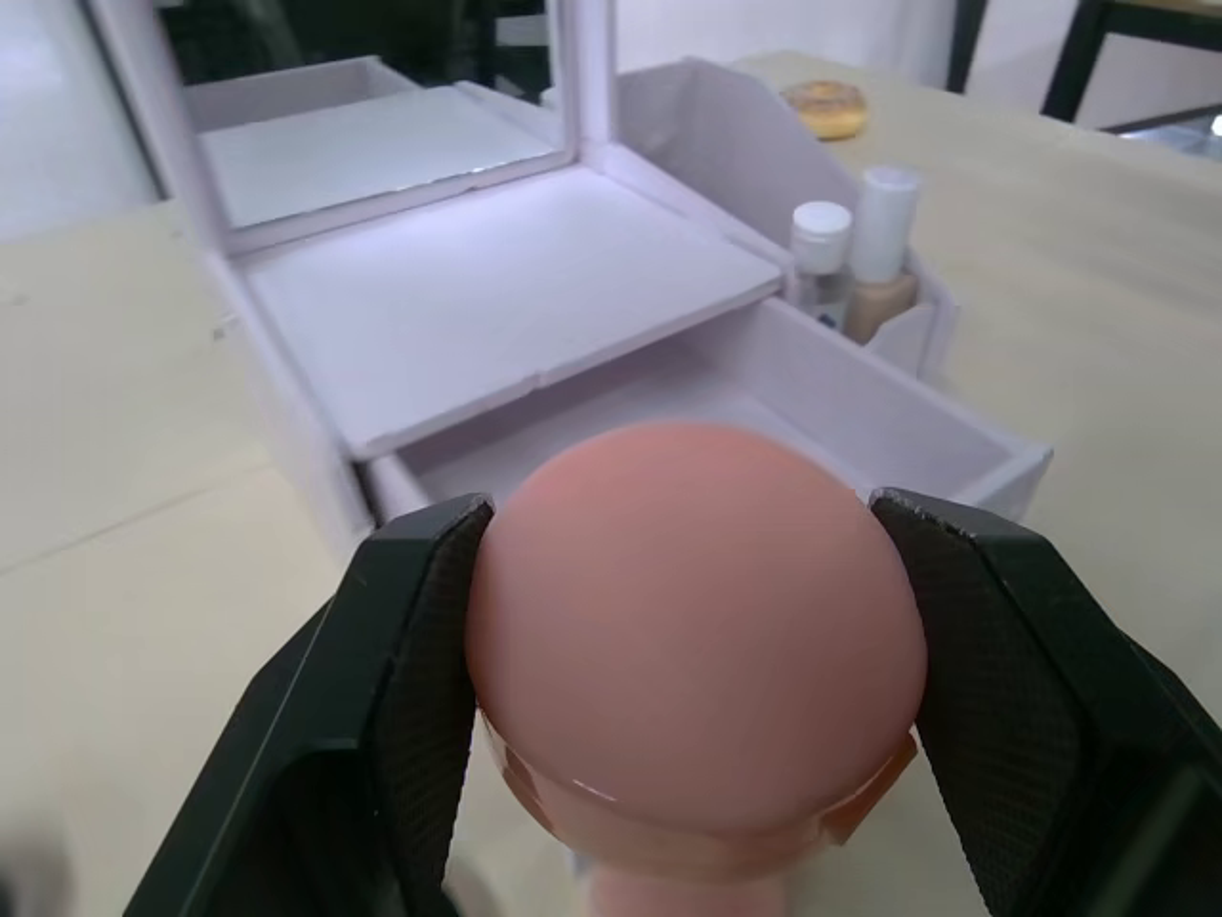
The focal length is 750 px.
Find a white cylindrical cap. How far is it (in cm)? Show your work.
Location: (892, 190)
Edge pixels: (873, 282), (895, 169)
Size in pixels = √((895 − 873)² + (282 − 169)²) = 115 px
Physical size ≈ 4.7 cm
Depth = focal length × physical size ÷ size in pixels = 750 × 4.7 ÷ 115 = 30.7 cm
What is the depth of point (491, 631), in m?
0.08
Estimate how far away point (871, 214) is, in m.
0.31
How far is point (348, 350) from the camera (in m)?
0.22
